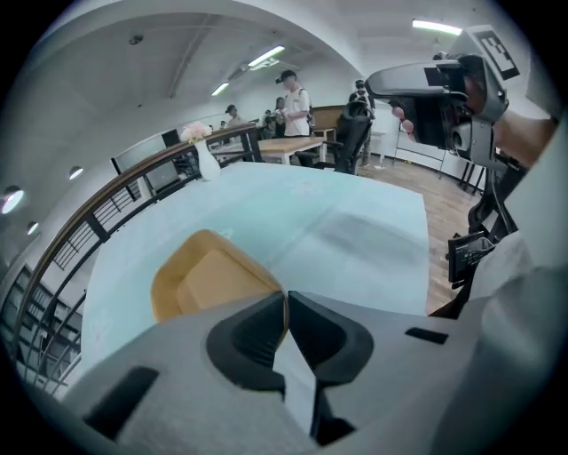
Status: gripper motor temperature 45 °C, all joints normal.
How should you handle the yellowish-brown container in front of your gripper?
Grip it gently by its rim and keep it level as you lift it.
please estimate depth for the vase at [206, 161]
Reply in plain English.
Depth: 22.6 in.
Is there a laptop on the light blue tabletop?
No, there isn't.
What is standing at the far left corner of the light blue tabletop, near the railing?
It's a white vase with pale flowers in it.
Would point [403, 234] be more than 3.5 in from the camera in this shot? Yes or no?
Yes
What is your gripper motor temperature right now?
45 °C
